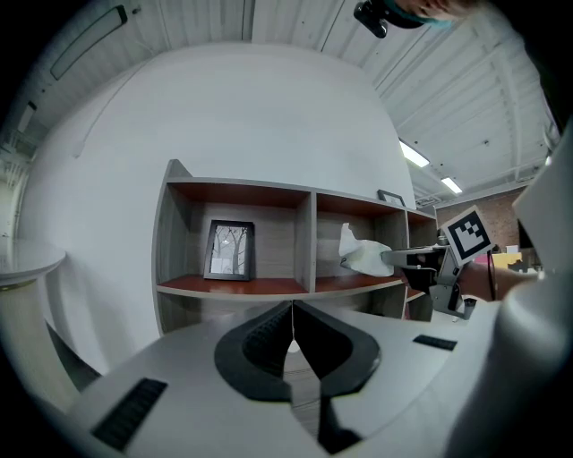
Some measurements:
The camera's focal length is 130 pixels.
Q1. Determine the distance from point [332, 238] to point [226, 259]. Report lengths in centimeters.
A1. approximately 30.7 centimeters

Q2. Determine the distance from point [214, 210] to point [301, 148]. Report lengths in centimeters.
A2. approximately 34.9 centimeters

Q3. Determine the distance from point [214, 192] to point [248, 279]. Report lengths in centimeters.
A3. approximately 21.6 centimeters

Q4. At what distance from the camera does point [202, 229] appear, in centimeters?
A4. approximately 33.0 centimeters

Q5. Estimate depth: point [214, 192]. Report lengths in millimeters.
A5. approximately 277 millimeters

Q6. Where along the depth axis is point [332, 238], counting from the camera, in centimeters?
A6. approximately 40.9 centimeters

